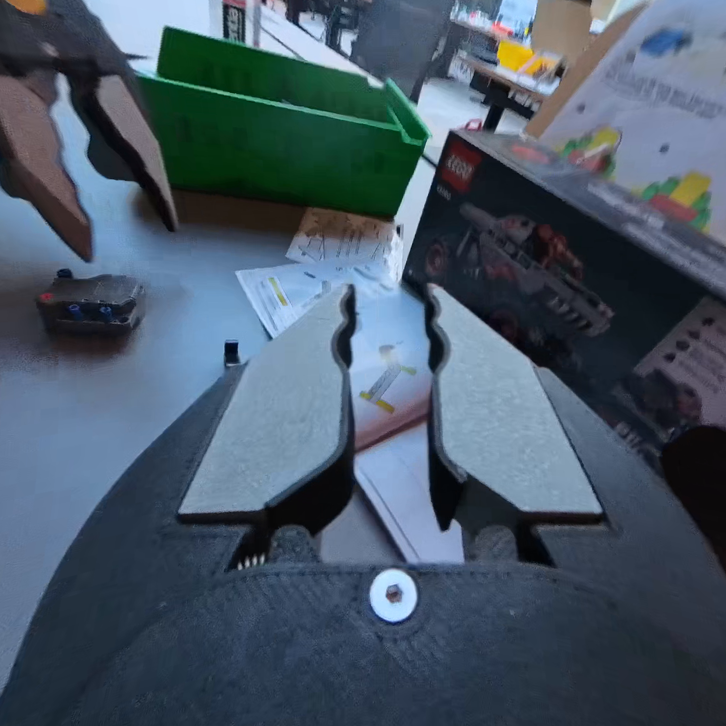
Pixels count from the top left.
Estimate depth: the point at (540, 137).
359 millimetres.
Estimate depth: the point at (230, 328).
290 millimetres.
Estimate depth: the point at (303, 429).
80 millimetres.
